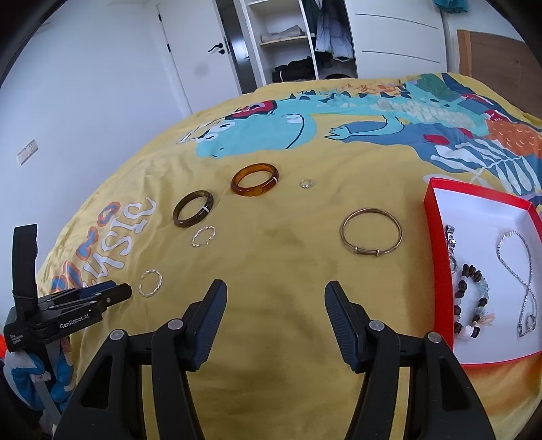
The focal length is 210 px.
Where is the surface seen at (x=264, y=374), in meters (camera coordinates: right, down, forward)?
(-0.009, 0.114, 0.137)

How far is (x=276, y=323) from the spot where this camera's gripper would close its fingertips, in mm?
59

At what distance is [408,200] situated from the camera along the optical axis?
0.739ft

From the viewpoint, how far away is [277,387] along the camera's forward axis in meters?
0.127

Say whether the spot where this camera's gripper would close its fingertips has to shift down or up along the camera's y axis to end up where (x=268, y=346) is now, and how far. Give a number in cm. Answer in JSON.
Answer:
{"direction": "down", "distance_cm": 5.9}

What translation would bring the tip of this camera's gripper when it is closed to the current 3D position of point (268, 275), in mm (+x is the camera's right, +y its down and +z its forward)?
(-9, 8, 77)

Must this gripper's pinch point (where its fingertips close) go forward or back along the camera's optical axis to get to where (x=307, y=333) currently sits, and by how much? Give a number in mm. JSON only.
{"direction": "forward", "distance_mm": 27}

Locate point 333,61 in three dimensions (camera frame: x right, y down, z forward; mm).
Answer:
(421, -1234, 1100)

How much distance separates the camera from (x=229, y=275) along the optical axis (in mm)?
216

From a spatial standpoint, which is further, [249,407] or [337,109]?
[337,109]

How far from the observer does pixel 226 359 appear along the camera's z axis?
150 millimetres

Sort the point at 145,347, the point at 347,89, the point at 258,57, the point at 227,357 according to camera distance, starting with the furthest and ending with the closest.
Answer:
the point at 258,57 > the point at 347,89 > the point at 227,357 > the point at 145,347

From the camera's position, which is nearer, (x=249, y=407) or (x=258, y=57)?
(x=249, y=407)

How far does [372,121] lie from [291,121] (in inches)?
8.14

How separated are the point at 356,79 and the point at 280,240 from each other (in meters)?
1.096

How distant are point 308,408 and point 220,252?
19.1 cm

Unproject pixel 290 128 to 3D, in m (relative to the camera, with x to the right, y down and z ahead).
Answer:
(0.035, -0.243, 0.454)

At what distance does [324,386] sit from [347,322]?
0.295 ft

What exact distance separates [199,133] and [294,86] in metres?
0.565

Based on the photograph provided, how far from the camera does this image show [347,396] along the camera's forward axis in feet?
0.364

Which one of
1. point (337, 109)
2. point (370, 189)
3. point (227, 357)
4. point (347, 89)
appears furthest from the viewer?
point (347, 89)

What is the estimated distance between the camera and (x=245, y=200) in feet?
0.975

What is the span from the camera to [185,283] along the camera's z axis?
0.218 metres

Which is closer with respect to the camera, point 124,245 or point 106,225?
point 124,245

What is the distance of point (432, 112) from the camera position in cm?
41.3

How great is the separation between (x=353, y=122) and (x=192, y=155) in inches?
15.42

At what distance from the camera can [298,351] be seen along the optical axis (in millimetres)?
147
